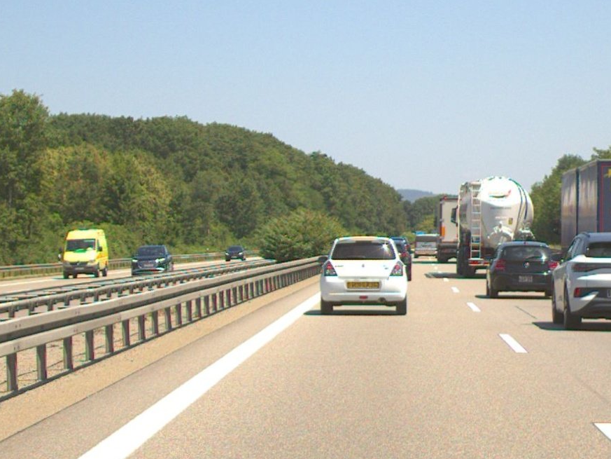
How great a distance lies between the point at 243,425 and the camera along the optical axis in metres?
19.3

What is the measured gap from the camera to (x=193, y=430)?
18640 mm

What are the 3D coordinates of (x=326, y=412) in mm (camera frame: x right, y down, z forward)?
(177, 1554, 20555)

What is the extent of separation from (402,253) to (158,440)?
90.7 ft

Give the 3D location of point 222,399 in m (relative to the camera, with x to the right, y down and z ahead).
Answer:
(-0.76, 1.57, 22.32)

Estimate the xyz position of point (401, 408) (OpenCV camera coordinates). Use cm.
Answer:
(85, 157, 2110)

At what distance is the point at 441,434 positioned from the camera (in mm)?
18405

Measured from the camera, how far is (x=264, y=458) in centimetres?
1647

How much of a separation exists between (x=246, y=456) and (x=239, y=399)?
5.71 metres

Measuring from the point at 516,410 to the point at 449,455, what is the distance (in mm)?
4499

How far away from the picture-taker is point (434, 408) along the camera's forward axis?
828 inches

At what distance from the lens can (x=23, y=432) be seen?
18471 mm

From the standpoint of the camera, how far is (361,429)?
61.7 feet

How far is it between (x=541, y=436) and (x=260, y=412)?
311 centimetres

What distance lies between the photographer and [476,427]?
19243mm

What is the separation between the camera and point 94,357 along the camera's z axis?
91.6ft
